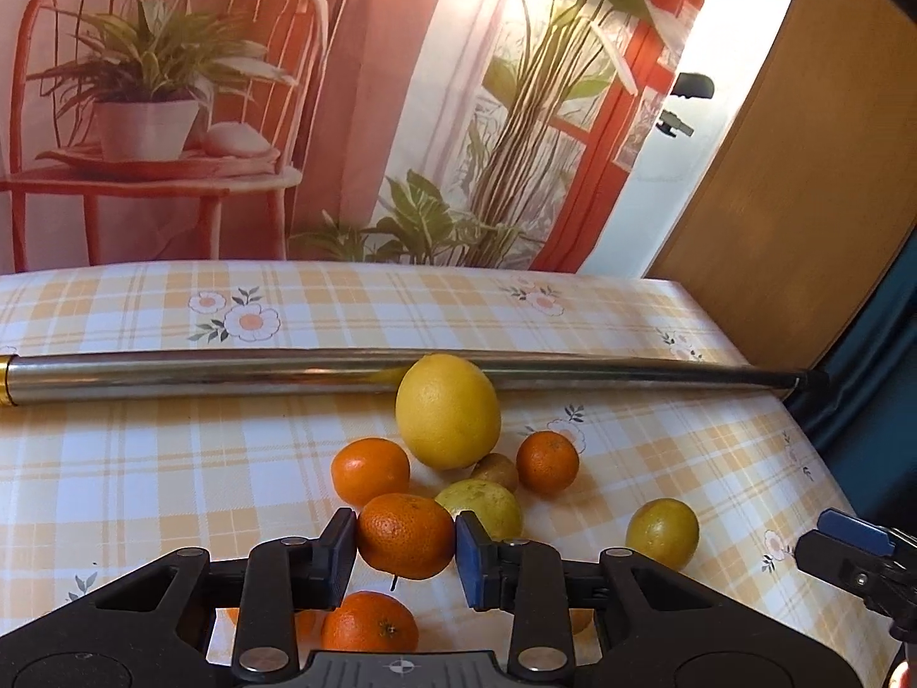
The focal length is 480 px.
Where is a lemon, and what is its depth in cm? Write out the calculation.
Position in the image: (448, 406)
Edges: (437, 353), (456, 468)
Apparent size = √((456 - 437)² + (468 - 353)²) = 117 px
Actual size ≈ 6.1 cm
Distance from the camera = focal length × actual size / apparent size = 480 × 6.1 / 117 = 25.0 cm
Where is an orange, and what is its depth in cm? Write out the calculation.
Position in the image: (371, 466)
Edges: (332, 482), (407, 457)
Apparent size = √((407 - 332)² + (482 - 457)²) = 79 px
Actual size ≈ 3.8 cm
Distance from the camera = focal length × actual size / apparent size = 480 × 3.8 / 79 = 23.1 cm
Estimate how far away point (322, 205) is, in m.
0.62
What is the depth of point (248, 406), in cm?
25.9
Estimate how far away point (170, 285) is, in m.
0.32
